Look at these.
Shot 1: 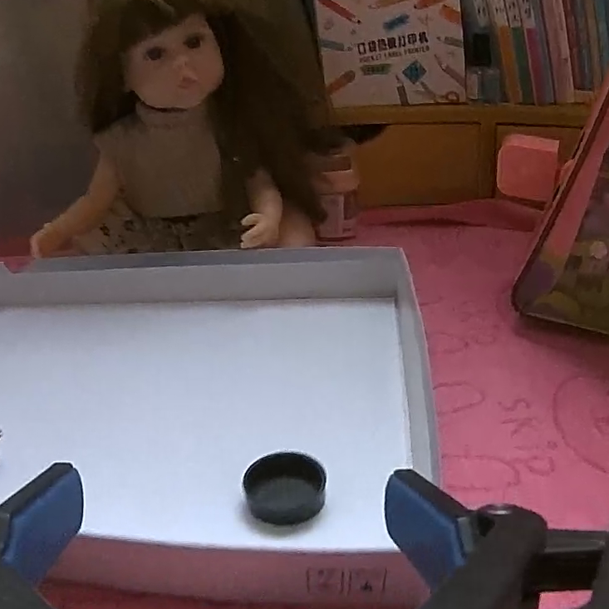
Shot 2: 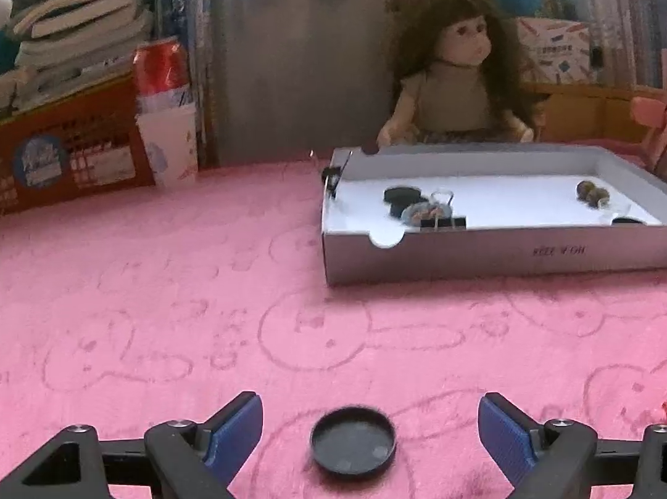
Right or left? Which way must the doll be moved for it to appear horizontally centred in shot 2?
left
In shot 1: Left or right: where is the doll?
left
